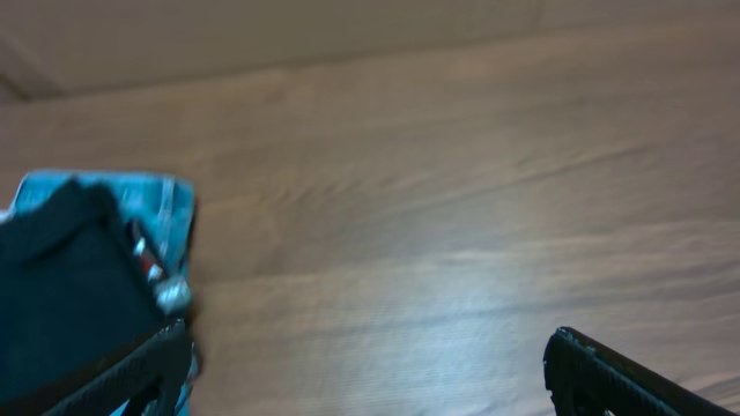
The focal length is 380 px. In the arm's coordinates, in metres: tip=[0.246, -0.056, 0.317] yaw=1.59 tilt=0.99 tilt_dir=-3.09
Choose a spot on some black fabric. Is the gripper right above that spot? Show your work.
Black fabric: at (78, 307)
Going straight down, the gripper lands at: (384, 406)
Error right in the picture ≈ -0.263 m
Error up in the picture ≈ 0.069 m
Picture right, in the arm's axes = (cos(yaw), sin(yaw)) = (cos(1.59), sin(1.59)) = (-0.019, 1.000)
Picture up, in the arm's axes = (-sin(yaw), cos(yaw)) = (-1.000, -0.019)
Move = error right · picture right + error up · picture up = -0.263 · (-0.019, 1.000) + 0.069 · (-1.000, -0.019) = (-0.064, -0.264) m
New position = tip + move = (0.246, -0.056) + (-0.064, -0.264) = (0.182, -0.320) m
Distance to move = √((-0.064)² + (-0.264)²) = 0.272 m
Lined up (within 0.02 m)? 0.272 ≥ 0.02, so no
